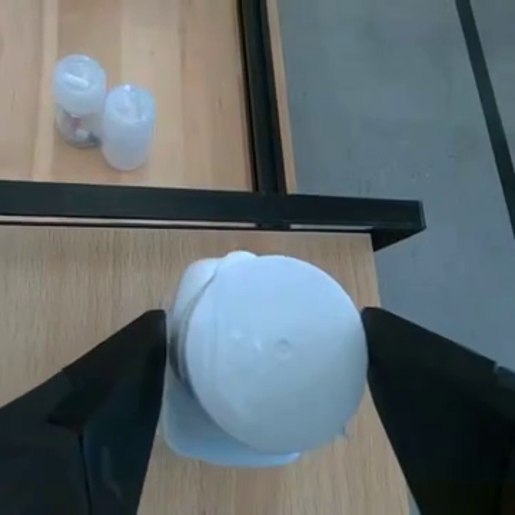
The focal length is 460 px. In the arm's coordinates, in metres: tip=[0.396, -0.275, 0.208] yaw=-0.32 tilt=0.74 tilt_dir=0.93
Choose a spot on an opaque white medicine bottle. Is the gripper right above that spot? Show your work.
Opaque white medicine bottle: pixel (266, 356)
Where the gripper would land: (270, 332)
Error right in the image ~ -0.008 m
Error up in the image ~ -0.008 m
Image right, in the arm's axes = (cos(yaw), sin(yaw)) = (cos(-0.32), sin(-0.32)) = (0.949, -0.315)
Image up, in the arm's axes = (-sin(yaw), cos(yaw)) = (0.315, 0.949)
Move = error right * image right + error up * image up = -0.008 * (0.949, -0.315) + (-0.008) * (0.315, 0.949) = (-0.010, -0.005) m
Goal = tip + move = (0.396, -0.275) + (-0.010, -0.005) = (0.386, -0.280) m
Length of the move = sqrt((-0.010)**2 + (-0.005)**2) = 0.011 m
Lined up (within 0.02 m)? 0.011 < 0.02, so yes
